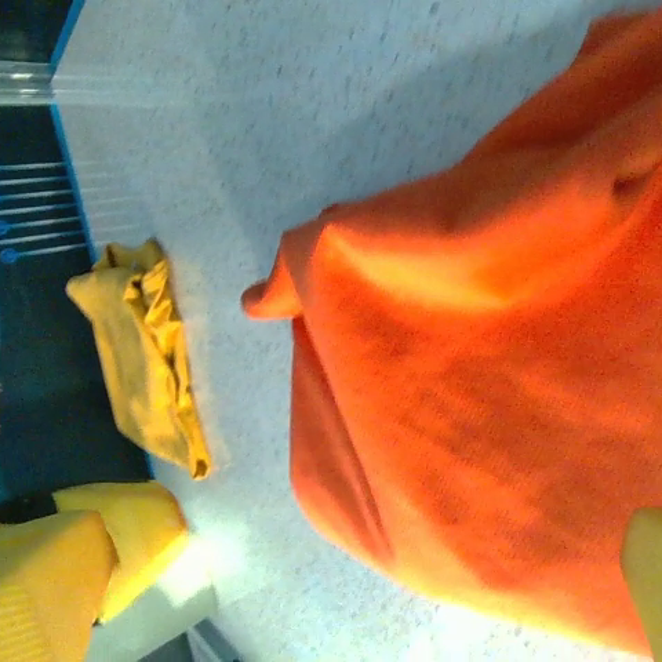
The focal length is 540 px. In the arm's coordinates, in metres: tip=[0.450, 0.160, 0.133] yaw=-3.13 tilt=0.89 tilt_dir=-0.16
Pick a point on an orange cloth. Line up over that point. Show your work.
Orange cloth: at (545, 331)
Going straight down, the gripper lands at: (625, 387)
Error right in the picture: about -0.025 m
Error up in the picture: about 0.010 m
Picture right, in the arm's axes = (cos(yaw), sin(yaw)) = (cos(-3.13), sin(-3.13)) = (-1.000, -0.012)
Picture up, in the arm's axes = (-sin(yaw), cos(yaw)) = (0.012, -1.000)
Move = error right * picture right + error up * picture up = -0.025 * (-1.000, -0.012) + 0.010 * (0.012, -1.000) = (0.025, -0.010) m
Target = tip + move = (0.450, 0.160) + (0.025, -0.010) = (0.475, 0.150) m
Length of the move = sqrt(0.025^2 + (-0.010)^2) = 0.027 m
Lined up already (within 0.02 m)? 0.027 >= 0.02, so no
